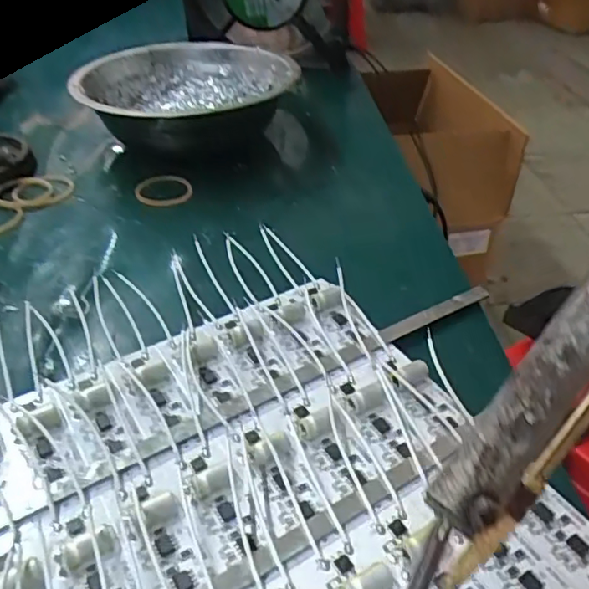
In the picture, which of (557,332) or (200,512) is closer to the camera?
(557,332)

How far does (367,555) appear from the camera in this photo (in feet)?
0.511

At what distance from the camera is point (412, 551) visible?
15.0cm

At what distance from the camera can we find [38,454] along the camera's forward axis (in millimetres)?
177

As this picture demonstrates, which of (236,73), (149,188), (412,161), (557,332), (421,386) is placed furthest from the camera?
(412,161)

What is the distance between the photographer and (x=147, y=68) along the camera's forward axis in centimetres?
40.7

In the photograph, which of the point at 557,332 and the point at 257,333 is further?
the point at 257,333

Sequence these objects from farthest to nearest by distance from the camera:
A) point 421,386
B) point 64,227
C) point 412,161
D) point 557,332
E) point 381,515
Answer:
point 412,161, point 64,227, point 421,386, point 381,515, point 557,332

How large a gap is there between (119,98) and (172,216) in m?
0.141

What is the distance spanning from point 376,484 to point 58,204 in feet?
0.735

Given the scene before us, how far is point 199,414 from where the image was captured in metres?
0.188

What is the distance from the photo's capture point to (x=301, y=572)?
15.2 cm

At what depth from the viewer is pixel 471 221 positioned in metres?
1.085

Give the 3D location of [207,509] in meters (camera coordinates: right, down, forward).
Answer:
(-0.024, 0.059, 0.165)

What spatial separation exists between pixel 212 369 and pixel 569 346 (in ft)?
0.389

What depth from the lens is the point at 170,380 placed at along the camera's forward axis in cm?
20.1

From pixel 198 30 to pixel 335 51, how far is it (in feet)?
0.395

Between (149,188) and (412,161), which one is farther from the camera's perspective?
(412,161)

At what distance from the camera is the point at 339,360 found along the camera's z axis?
206 mm

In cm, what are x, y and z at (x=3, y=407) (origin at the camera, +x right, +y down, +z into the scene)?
(-9.2, 3.6, 19.0)

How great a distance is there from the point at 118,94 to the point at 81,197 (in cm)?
10.9

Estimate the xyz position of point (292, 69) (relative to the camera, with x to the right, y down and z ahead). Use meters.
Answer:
(-0.001, -0.146, 0.389)
